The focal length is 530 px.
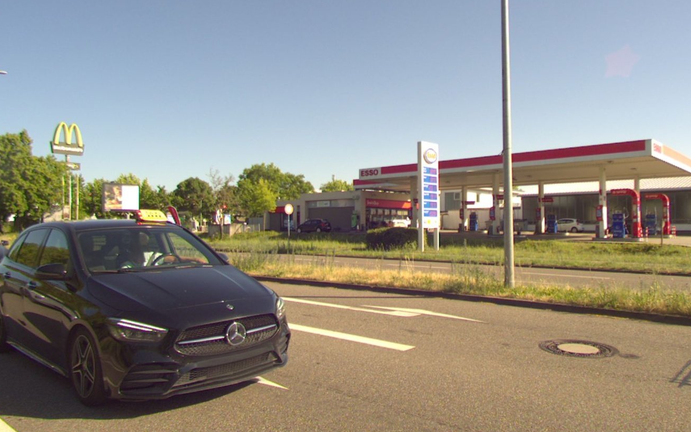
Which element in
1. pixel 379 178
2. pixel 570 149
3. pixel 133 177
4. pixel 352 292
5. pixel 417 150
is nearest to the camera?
pixel 352 292

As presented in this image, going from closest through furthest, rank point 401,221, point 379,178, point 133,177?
point 379,178, point 401,221, point 133,177

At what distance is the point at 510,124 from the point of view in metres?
9.72

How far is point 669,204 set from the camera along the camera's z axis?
1576 inches

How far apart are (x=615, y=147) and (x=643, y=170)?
31.6 ft

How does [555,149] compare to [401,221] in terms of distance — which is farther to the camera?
[401,221]

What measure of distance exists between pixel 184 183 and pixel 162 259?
7055cm

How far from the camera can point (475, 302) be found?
9.33 m

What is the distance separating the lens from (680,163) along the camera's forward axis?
117ft

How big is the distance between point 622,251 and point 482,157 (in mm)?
12427

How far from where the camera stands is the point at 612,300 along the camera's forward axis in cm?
816

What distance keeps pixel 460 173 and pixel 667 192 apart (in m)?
24.9

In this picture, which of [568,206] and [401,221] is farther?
[401,221]

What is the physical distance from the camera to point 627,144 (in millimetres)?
30949

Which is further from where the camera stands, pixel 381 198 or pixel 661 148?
pixel 381 198

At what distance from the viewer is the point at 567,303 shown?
850cm

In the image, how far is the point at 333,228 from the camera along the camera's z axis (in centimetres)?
5783

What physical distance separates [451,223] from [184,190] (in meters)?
36.4

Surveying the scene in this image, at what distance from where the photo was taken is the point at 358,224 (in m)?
53.9

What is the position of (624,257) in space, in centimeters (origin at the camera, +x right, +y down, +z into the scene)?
(1257, 181, 2324)

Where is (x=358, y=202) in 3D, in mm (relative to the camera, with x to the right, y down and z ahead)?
(1436, -1423, 54601)

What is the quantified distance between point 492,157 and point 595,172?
30.8ft

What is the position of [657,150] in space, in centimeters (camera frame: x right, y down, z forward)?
(1864, -380, 3074)
